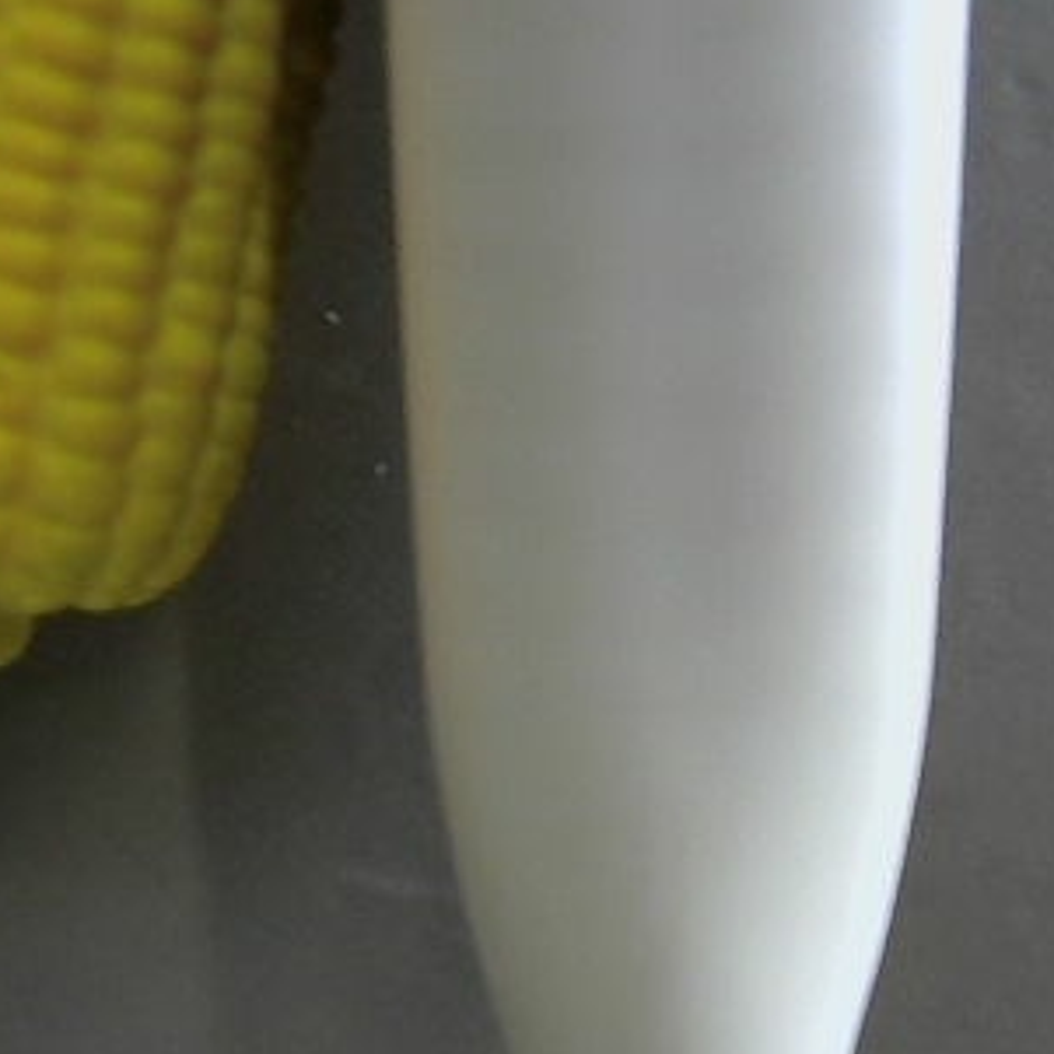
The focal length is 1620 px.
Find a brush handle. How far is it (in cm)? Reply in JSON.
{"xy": [681, 15], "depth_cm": 10.4}
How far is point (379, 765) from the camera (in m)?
0.196
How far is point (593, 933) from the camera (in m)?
0.113
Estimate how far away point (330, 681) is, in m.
0.192
